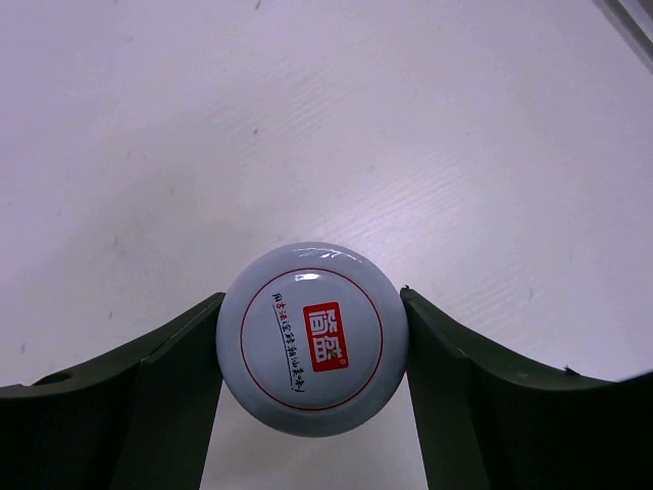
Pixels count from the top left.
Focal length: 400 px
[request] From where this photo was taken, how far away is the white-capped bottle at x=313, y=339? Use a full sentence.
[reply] The white-capped bottle at x=313, y=339 appears at a camera distance of 11.3 centimeters.
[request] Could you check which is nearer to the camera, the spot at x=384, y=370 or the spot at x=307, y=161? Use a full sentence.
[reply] When the spot at x=384, y=370 and the spot at x=307, y=161 are compared by distance to the camera, the closer is the spot at x=384, y=370.
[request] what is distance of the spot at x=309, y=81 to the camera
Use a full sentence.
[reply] From the look of it, the spot at x=309, y=81 is 25.4 centimeters from the camera.
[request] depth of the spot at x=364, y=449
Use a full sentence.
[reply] The distance from the camera to the spot at x=364, y=449 is 21.3 centimeters.
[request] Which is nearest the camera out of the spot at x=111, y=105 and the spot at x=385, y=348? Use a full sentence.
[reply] Of the spot at x=111, y=105 and the spot at x=385, y=348, the shallower in depth is the spot at x=385, y=348.
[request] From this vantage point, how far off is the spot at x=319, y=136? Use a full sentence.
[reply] Looking through the camera, the spot at x=319, y=136 is about 24.6 centimeters away.
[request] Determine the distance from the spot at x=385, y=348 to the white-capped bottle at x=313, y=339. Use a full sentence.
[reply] A string stretched from the spot at x=385, y=348 to the white-capped bottle at x=313, y=339 would measure 2.1 centimeters.
